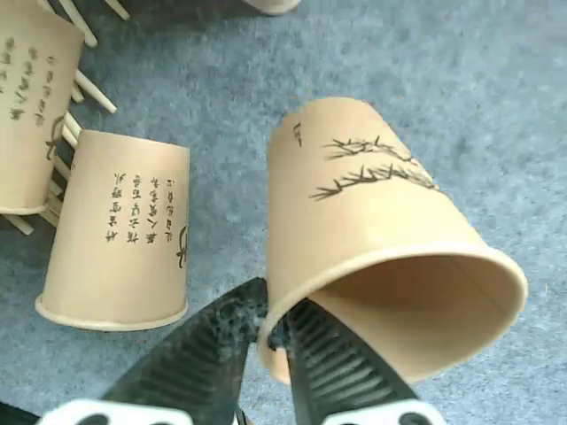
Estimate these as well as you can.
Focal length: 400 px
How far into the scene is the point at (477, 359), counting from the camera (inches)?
10.9 inches
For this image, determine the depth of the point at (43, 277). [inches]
9.6 inches
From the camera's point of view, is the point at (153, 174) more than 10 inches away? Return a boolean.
False
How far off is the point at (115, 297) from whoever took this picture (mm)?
181 millimetres
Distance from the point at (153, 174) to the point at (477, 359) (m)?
0.244 metres
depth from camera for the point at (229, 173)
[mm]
238 millimetres
